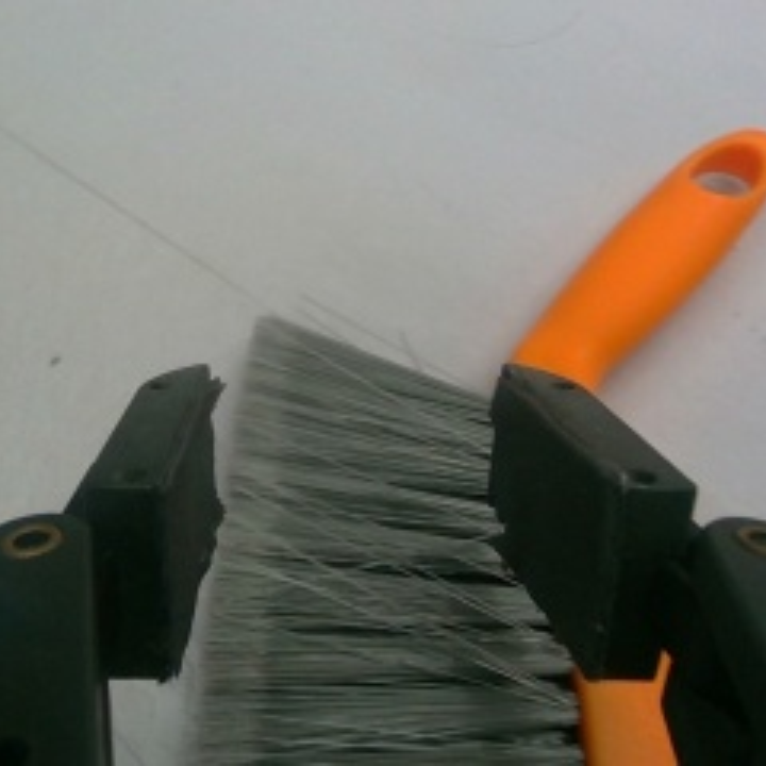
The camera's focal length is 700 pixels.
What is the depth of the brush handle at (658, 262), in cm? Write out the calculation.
Real size: about 2.3 cm
Endpoints: (619, 227), (691, 292)
Apparent size = sqrt((691 - 619)^2 + (292 - 227)^2) = 97 px
Distance = focal length * real size / apparent size = 700 * 2.3 / 97 = 16.6 cm
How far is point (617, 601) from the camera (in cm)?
7.1
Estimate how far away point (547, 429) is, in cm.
8.3
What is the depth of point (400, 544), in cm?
14.6
